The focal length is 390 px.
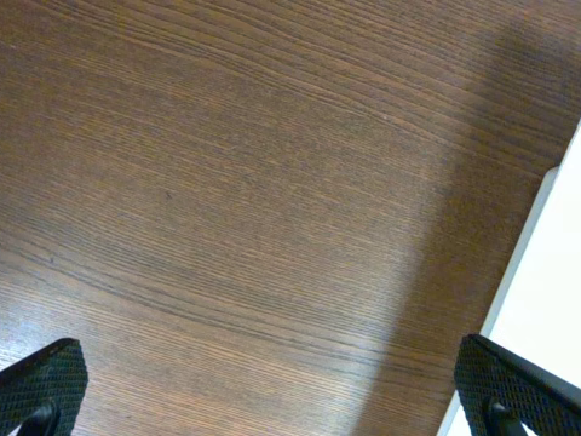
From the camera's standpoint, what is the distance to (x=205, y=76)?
0.24 m

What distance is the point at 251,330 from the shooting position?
0.887 feet

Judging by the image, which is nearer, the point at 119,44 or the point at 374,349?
the point at 119,44

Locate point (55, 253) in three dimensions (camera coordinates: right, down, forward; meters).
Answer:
(-0.157, 0.024, 0.254)

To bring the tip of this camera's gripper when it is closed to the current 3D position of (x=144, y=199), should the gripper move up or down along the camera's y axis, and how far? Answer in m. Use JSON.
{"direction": "up", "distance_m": 0.046}

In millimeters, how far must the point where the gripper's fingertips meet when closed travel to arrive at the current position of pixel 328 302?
178

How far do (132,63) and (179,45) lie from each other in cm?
3.1

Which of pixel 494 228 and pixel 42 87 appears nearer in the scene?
pixel 42 87

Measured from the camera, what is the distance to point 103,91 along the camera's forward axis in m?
0.24

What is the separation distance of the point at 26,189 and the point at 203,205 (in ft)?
0.38

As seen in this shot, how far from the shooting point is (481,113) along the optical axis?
0.826ft

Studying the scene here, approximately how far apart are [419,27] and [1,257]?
30.7 centimetres

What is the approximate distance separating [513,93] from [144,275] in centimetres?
26.5

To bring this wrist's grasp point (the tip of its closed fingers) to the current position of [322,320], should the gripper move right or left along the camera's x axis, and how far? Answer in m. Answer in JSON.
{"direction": "right", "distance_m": 0.027}

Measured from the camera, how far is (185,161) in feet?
0.81

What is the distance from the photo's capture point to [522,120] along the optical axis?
254mm

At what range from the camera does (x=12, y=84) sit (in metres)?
0.23

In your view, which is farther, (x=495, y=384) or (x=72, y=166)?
(x=72, y=166)

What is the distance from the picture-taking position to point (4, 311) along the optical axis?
0.852 feet

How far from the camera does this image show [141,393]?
27.5cm

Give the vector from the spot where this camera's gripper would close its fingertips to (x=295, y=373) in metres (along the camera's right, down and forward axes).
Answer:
(0.009, 0.076, 0.183)

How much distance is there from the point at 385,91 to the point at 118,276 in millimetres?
211

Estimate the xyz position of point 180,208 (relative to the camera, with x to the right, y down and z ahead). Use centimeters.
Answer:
(-7.2, -0.6, 25.3)

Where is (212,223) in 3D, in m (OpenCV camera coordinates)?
(-0.051, 0.004, 0.256)

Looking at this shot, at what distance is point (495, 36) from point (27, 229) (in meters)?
0.32
